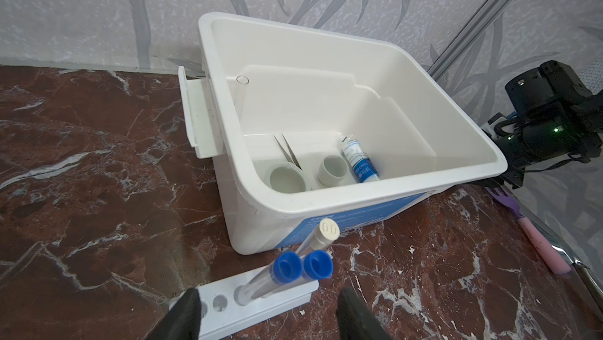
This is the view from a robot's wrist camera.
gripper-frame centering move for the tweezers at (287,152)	right: 1 inch / down: 3 inches
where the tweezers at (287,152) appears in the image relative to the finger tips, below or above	above
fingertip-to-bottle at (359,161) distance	15 inches
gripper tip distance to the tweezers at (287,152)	13 inches
